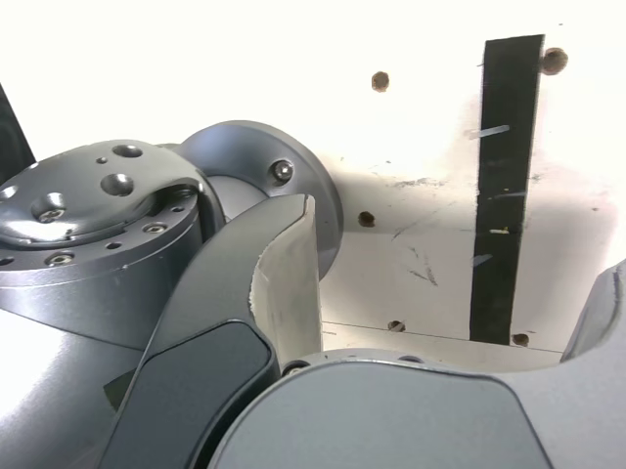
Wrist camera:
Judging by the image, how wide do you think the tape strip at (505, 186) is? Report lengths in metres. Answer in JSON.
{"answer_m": 0.020}

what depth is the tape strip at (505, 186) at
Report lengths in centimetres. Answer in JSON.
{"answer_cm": 16.9}

